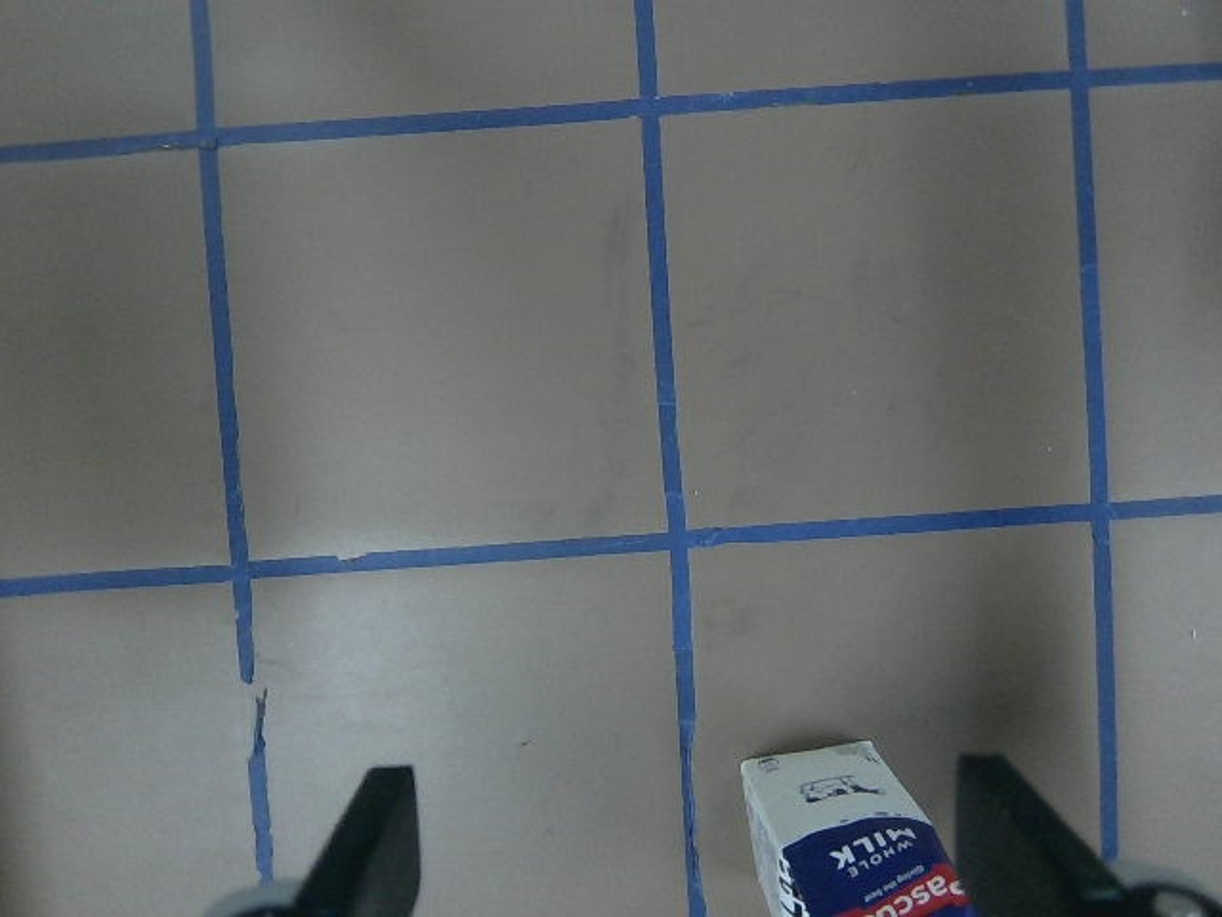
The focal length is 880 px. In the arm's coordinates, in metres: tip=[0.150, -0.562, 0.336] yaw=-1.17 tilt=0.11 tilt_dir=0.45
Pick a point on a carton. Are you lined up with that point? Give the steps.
Carton: at (846, 845)
Where the gripper would land: (642, 570)
Offset right in the image: about 0.085 m
Offset up in the image: about -0.105 m
Image right, in the arm's axes = (cos(yaw), sin(yaw)) = (cos(-1.17), sin(-1.17)) = (0.390, -0.921)
Image up, in the arm's axes = (-sin(yaw), cos(yaw)) = (0.921, 0.390)
Move = offset right * image right + offset up * image up = 0.085 * (0.390, -0.921) + (-0.105) * (0.921, 0.390) = (-0.064, -0.119) m
Goal = tip + move = (0.150, -0.562) + (-0.064, -0.119) = (0.086, -0.681) m
Distance to move = sqrt((-0.064)^2 + (-0.119)^2) = 0.135 m
Lined up (within 0.02 m)? 0.135 >= 0.02, so no
